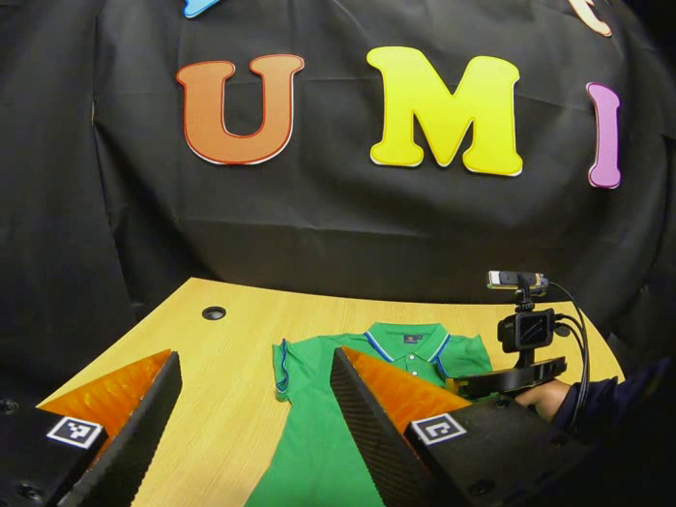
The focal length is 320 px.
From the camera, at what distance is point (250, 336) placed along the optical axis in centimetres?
56.9

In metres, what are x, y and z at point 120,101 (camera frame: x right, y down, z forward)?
(-0.545, -0.456, 0.564)

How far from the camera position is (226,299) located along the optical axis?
68.0 cm

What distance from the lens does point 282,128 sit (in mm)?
619

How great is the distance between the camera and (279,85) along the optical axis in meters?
0.587

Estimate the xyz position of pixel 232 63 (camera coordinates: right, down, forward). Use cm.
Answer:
(-22.2, -51.3, 57.3)

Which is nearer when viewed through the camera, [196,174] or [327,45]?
[327,45]

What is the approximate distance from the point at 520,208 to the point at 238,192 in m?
0.671

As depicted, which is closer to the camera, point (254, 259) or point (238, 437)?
point (238, 437)

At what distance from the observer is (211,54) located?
0.566 metres

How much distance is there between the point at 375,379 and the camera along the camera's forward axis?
0.409ft

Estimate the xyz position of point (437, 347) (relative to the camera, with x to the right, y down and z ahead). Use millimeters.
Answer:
(201, 205, 556)

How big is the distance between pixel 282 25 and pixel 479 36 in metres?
0.475

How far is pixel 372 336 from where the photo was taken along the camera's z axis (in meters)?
0.593

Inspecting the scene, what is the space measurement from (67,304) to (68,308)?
0.014m

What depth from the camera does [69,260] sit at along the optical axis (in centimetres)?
56.5

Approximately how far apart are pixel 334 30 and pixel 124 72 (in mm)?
564

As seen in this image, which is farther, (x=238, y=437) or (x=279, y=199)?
(x=279, y=199)

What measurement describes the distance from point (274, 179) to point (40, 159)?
1.922 ft

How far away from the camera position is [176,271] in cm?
77.1

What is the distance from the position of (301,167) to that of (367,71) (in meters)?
0.293
